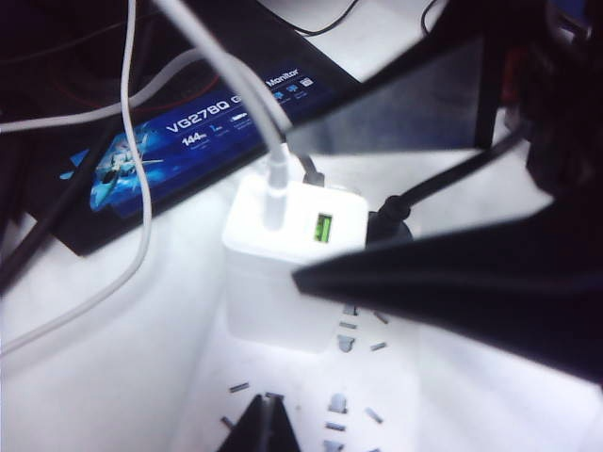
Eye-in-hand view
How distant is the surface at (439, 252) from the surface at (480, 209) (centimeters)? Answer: I get 19.8 centimeters.
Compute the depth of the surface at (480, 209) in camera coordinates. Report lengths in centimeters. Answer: Estimated at 27.7 centimeters.
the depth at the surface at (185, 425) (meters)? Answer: Roughly 0.171 meters from the viewpoint.
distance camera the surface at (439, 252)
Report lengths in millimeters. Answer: Close to 98 millimeters.
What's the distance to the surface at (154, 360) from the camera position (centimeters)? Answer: Somewhere near 20.0 centimeters.
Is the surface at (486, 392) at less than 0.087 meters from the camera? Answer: no
